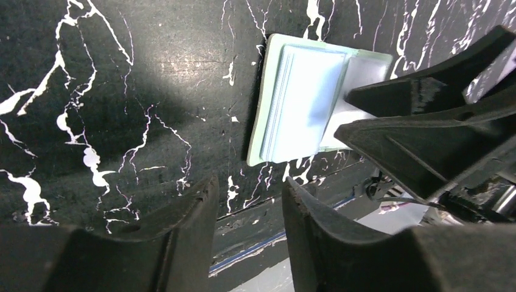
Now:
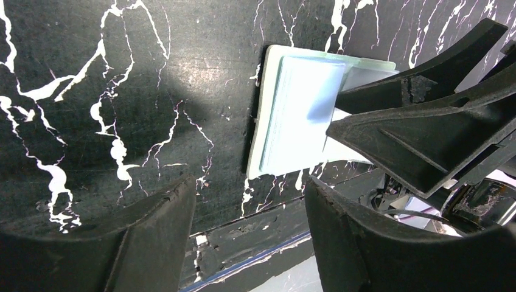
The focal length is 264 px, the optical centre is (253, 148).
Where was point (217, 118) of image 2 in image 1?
[192, 119]
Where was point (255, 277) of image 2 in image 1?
[248, 270]
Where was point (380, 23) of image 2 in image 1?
[361, 11]
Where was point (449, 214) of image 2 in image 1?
[445, 200]
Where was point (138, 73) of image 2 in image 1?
[102, 81]
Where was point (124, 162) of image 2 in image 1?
[99, 169]
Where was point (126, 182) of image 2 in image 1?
[104, 188]
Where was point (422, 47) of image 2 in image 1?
[411, 31]
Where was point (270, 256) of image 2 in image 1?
[262, 249]
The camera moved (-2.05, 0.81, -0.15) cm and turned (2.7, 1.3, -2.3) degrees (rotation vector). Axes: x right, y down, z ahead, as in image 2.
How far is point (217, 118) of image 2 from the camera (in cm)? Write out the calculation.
In image 1: (192, 119)
Lens distortion: small
With the camera's turn undone = (192, 119) rotated by (-2.7, -1.3, 2.3) degrees = (187, 129)
Shift in x = 187 − 217 = -30 px
Pixels from centre = 187 − 253 = -66 px
Depth = (focal length × move right − pixels from centre × move ahead) / shift = (264 × (-2.05) − (-66) × (-0.15)) / (-30) = (-541.2 − 9.9) / (-30) = -551.1 / (-30) = 18.4 cm
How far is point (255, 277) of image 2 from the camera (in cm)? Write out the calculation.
In image 1: (248, 270)
Lens distortion: small
With the camera's turn undone = (248, 270) rotated by (-2.7, -1.3, 2.3) degrees = (237, 285)
Shift in x = 237 − 255 = -18 px
Pixels from centre = 237 − 253 = -16 px
Depth = (focal length × move right − pixels from centre × move ahead) / shift = (264 × (-2.05) − (-16) × (-0.15)) / (-18) = (-541.2 − 2.4) / (-18) = -543.6 / (-18) = 30.2 cm
